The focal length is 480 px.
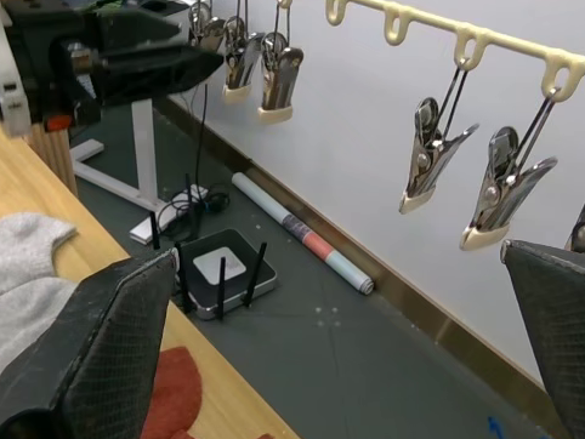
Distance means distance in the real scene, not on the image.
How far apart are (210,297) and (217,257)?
0.437 feet

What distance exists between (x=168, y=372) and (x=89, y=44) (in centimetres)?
21.2

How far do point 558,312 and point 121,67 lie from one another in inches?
8.45

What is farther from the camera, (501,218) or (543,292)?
(501,218)

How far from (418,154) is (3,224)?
0.360 metres

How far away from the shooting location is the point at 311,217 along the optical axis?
53.69 inches

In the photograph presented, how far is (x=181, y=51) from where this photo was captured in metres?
0.245

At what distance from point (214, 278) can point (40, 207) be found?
0.735 metres

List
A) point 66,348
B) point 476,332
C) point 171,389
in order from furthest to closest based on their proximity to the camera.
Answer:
point 476,332, point 171,389, point 66,348

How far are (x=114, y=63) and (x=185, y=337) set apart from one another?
20.4 centimetres

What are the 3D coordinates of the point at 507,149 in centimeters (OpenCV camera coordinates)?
(10.6, -3.4, 22.9)

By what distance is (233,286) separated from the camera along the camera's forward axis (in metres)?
1.154

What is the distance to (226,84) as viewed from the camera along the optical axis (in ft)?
1.005

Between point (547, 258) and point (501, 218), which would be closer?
point (547, 258)

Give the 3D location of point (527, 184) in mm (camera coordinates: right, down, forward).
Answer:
(122, -18, 243)

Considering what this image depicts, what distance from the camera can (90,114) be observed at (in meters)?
0.231

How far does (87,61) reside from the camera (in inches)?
8.84

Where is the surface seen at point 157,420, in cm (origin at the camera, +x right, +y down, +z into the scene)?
(-8.5, 12.6, 30.0)

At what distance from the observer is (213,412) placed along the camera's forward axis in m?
0.311

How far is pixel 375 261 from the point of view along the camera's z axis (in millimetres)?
1219

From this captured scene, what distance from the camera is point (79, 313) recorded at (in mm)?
72

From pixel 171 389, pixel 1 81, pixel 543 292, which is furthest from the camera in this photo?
pixel 171 389

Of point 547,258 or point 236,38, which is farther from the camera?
point 236,38
